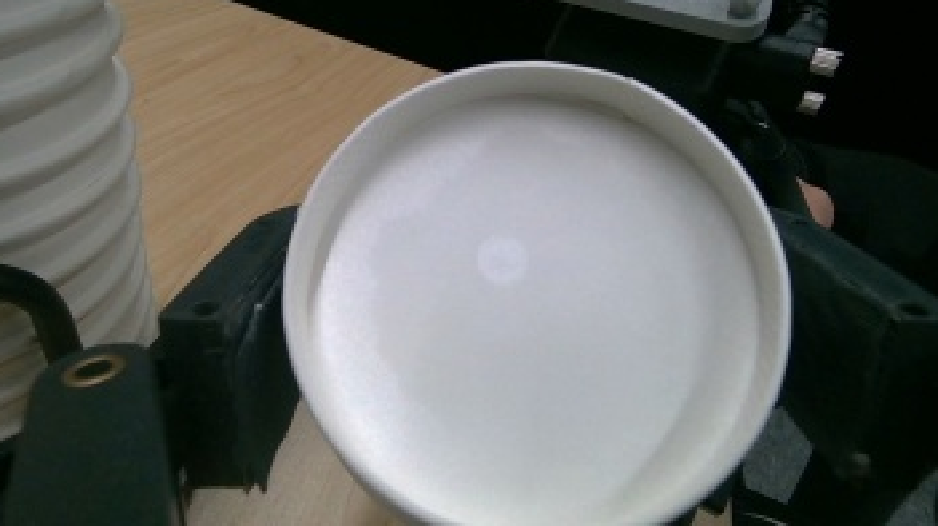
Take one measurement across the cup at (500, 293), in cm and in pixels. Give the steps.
True size ≈ 6.0 cm
Edges: (284, 293), (789, 293)
Apparent size = 789 - 284 = 505 px
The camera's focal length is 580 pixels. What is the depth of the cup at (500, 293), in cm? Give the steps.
Distance from the camera = focal length × true size / apparent size = 580 × 6.0 / 505 = 6.9 cm
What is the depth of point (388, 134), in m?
0.08
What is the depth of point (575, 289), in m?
0.07
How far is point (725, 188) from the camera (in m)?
0.07
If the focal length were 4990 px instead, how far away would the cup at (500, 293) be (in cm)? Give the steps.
Distance from the camera = focal length × true size / apparent size = 4990 × 6.0 / 505 = 59.3 cm
